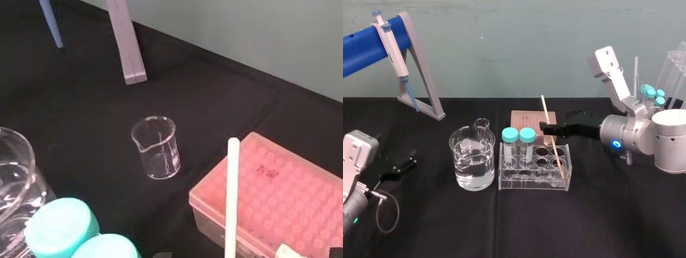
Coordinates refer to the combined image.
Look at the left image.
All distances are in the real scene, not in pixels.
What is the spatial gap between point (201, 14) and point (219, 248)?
0.673 meters

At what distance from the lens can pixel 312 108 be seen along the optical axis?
0.416 meters

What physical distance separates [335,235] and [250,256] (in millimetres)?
61

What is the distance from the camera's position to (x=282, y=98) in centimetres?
43.7

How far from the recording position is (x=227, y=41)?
89.0cm

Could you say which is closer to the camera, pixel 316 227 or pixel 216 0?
pixel 316 227

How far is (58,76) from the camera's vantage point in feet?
1.724

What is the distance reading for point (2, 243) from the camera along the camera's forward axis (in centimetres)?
24.0

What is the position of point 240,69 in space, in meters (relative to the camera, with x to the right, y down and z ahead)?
(0.086, -0.075, 0.484)

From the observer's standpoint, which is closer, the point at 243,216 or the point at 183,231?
the point at 243,216

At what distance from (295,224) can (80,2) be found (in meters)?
0.537

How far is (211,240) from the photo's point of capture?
32.8 cm

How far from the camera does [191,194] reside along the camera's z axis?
0.296 m

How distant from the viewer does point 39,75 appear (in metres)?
0.533

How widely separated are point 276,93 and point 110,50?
0.240 m

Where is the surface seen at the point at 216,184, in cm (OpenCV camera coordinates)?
(3.5, 4.3, 29.9)

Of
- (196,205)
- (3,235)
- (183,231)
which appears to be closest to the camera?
(3,235)

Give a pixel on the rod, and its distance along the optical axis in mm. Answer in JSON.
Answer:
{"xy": [229, 228], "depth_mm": 178}
